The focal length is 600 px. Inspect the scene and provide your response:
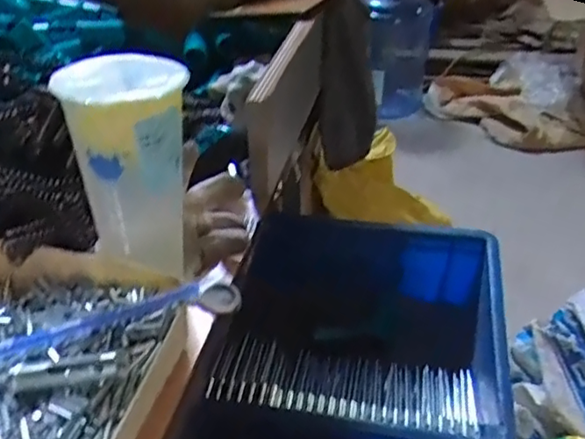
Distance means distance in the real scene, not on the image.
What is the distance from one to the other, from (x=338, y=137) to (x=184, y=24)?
28.3cm

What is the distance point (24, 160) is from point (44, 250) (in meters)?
0.086

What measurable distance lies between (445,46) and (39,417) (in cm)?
186.3

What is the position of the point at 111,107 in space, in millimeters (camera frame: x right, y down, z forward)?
(-111, -69, 371)

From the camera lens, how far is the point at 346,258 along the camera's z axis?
0.782 m

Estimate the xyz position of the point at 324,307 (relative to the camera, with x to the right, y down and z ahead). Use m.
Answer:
(0.043, 0.120, 0.822)

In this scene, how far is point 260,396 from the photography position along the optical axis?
66.3 centimetres

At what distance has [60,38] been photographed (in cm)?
76.1

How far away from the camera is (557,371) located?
0.906 m

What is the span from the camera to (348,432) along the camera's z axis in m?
0.624

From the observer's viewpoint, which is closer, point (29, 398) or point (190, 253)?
point (29, 398)

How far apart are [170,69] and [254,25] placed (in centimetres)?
46.0

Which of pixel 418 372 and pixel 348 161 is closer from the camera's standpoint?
pixel 418 372

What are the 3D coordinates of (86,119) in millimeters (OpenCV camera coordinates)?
(-131, -63, 382)

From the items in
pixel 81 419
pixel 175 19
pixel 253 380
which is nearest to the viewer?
pixel 81 419

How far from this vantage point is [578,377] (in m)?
0.876

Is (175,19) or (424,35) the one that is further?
(424,35)

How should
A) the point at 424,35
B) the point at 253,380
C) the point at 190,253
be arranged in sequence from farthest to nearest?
the point at 424,35 → the point at 253,380 → the point at 190,253

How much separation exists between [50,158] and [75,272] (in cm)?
10.3

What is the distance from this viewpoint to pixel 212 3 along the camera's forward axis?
2.804 feet

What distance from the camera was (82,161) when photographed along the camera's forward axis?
0.412 meters

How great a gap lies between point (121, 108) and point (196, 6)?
1.788 feet

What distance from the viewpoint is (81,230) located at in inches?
18.54
